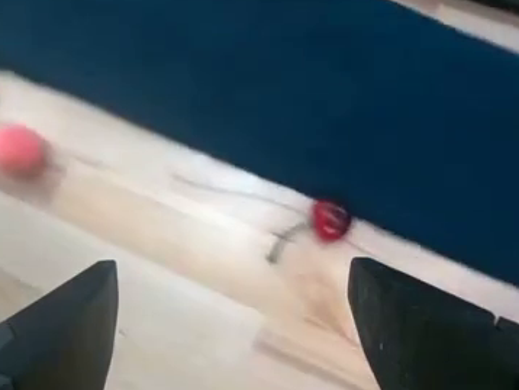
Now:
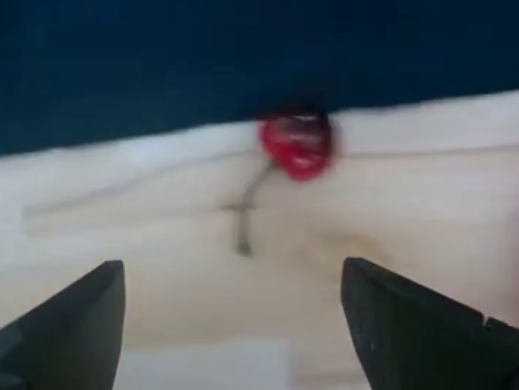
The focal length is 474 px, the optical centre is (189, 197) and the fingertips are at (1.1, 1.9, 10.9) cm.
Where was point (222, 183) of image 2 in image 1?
[278, 220]
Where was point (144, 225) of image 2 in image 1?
[227, 217]
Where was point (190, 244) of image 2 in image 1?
[244, 241]
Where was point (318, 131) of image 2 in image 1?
[343, 220]
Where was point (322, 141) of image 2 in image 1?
[342, 226]
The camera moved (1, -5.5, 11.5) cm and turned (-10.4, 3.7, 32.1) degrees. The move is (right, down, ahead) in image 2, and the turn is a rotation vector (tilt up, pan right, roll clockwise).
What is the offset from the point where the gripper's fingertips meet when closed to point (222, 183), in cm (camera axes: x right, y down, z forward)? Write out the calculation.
In image 1: (278, 220)
Lens distortion: small
Without the rotation = (278, 220) rotated by (10.4, -3.7, -32.1) degrees = (224, 95)
Disparity in y = 95 − 183 = -88 px
Pixels from centre = 95 − 197 = -102 px
Depth = (focal length × move down − pixels from centre × move ahead) ÷ disparity = (474 × (-5.5) − (-102) × 11.5) ÷ (-88) = (-2607 − (-1173)) ÷ (-88) = -1434 ÷ (-88) = 16.3 cm
Right of the camera = (x − centre x) × depth ÷ focal length = (222 − 189) × 16.3 ÷ 474 = 1.1 cm
Down from the camera = (y − centre y) × depth ÷ focal length = (183 − 197) × 16.3 ÷ 474 = -0.5 cm
Offset = (right, down, depth) − fingertips = (1.1, -0.5, 16.3) − (1.1, 1.9, 10.9) = (0.0, -2.4, 5.4) cm
Between the fingers? no
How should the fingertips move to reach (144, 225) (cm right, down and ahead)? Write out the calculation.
In image 1: (227, 217)
Lens distortion: small
Without the rotation = (227, 217) rotated by (10.4, -3.7, -32.1) degrees = (179, 120)
Disparity in y = 120 − 225 = -105 px
Pixels from centre = 120 − 197 = -77 px
Depth = (focal length × move down − pixels from centre × move ahead) ÷ disparity = (474 × (-5.5) − (-77) × 11.5) ÷ (-105) = (-2607 − (-885.5)) ÷ (-105) = -1721.5 ÷ (-105) = 16.4 cm
Right of the camera = (x − centre x) × depth ÷ focal length = (144 − 189) × 16.4 ÷ 474 = -1.6 cm
Down from the camera = (y − centre y) × depth ÷ focal length = (225 − 197) × 16.4 ÷ 474 = 1.0 cm
Offset = (right, down, depth) − fingertips = (-1.6, 1.0, 16.4) − (1.1, 1.9, 10.9) = (-2.7, -0.9, 5.5) cm
Between the fingers? no
